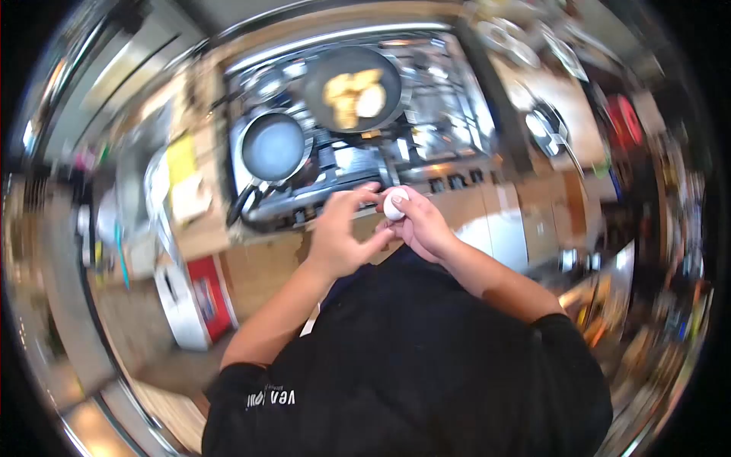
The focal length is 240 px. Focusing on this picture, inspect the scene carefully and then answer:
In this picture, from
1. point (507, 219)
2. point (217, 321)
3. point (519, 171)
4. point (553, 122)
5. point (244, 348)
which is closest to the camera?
point (244, 348)

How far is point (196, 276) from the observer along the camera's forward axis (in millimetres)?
1171

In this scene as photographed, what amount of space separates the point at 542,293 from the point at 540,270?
1496 mm

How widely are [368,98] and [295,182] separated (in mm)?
319

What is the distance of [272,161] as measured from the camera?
1.814ft

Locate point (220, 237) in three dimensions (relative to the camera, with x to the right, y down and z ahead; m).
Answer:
(-0.379, 0.027, 0.555)

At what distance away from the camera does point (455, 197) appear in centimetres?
141.2

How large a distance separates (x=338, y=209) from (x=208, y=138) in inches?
20.42

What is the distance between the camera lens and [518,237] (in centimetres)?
141.0

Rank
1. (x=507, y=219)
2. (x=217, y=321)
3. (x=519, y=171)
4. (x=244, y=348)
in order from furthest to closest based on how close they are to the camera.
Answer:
(x=507, y=219) → (x=217, y=321) → (x=519, y=171) → (x=244, y=348)

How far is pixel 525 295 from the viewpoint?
0.307 m

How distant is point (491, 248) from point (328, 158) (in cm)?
132.1

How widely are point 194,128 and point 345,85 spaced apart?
471mm

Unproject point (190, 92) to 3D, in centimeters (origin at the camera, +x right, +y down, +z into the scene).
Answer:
(-55.4, -44.1, 51.8)

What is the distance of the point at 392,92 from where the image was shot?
0.536m

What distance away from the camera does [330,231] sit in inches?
14.04

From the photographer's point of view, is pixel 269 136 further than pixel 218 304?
No

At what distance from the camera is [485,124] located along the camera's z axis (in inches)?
23.49

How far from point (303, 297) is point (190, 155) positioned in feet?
1.797

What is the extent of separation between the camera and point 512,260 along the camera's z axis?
141.7 cm

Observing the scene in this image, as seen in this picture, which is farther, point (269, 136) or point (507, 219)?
point (507, 219)

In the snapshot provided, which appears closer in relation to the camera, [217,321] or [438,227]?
[438,227]

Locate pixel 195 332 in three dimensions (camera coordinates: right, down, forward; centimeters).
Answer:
(-96.8, 61.4, 101.9)
